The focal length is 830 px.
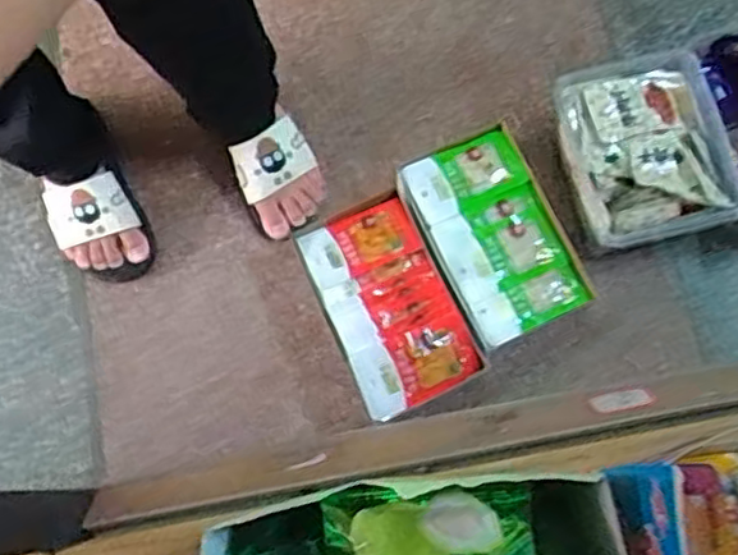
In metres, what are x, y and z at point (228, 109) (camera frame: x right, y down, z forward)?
(-0.166, -0.198, 0.975)

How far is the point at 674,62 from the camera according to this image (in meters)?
0.998

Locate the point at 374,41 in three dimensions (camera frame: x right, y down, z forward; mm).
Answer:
(6, -287, 1003)

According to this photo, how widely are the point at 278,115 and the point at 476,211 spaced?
0.256 meters

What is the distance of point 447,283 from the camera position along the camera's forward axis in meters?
0.895

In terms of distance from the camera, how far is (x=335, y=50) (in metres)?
1.010

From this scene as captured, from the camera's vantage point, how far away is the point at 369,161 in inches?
38.55

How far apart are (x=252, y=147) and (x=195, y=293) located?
0.188m

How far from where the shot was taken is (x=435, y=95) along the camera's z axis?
40.05 inches

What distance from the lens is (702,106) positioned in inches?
35.70

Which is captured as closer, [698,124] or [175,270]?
[698,124]

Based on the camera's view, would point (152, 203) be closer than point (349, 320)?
No

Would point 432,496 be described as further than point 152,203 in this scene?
No

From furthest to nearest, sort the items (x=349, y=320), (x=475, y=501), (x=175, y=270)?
1. (x=175, y=270)
2. (x=349, y=320)
3. (x=475, y=501)

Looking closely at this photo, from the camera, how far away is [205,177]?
0.991m

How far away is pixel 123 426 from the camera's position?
95.2cm

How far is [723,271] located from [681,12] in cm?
31.7

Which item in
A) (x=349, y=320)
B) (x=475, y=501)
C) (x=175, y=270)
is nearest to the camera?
(x=475, y=501)

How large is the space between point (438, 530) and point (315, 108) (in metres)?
0.747

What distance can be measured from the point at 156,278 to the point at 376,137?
1.022 ft

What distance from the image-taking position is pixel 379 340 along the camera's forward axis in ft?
2.875

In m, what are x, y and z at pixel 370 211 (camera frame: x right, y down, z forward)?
(0.001, -0.074, 0.932)

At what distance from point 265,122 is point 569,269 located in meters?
0.385
